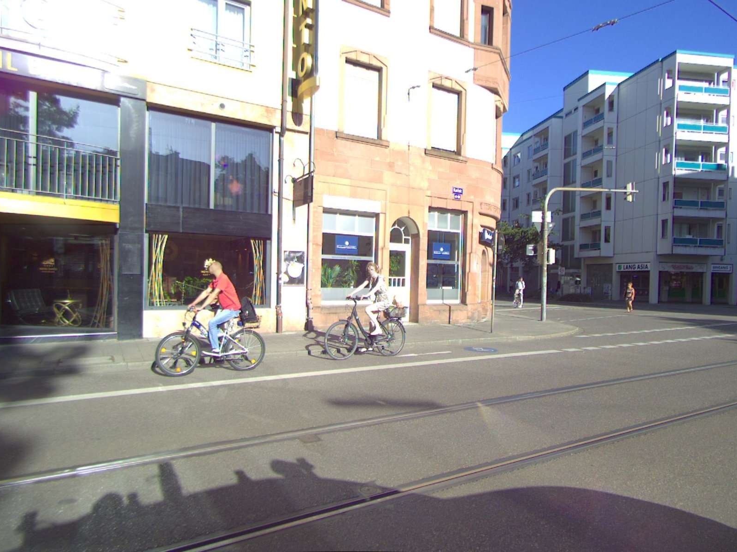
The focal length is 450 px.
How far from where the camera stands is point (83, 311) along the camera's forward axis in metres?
12.0

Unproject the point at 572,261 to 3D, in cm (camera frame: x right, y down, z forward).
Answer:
(2042, -139, 4613)

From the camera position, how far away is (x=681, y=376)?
735cm

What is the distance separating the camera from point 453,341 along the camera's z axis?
10654 millimetres

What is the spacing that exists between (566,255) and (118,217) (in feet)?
149

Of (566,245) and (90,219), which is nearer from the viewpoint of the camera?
(90,219)

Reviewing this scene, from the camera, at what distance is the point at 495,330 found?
1236 centimetres

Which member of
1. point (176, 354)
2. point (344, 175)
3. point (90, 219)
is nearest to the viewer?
point (176, 354)

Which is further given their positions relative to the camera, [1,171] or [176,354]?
[1,171]

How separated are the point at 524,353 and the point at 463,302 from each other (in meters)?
5.45

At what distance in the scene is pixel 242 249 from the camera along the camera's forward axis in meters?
13.6

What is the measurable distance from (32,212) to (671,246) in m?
39.5

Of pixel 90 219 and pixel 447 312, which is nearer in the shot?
pixel 90 219

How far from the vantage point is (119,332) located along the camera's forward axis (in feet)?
30.5

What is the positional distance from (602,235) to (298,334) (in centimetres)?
4209

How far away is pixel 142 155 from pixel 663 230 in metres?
37.3

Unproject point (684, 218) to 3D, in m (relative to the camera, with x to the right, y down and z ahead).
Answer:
(24.84, -4.39, 36.62)

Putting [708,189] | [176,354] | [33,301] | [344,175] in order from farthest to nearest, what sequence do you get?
[708,189]
[33,301]
[344,175]
[176,354]

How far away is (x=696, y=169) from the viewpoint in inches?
1390

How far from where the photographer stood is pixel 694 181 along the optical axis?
121 ft

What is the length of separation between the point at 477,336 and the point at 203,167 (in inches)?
307

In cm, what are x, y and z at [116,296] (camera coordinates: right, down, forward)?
(-524, 41, 926)

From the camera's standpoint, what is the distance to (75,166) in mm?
9234
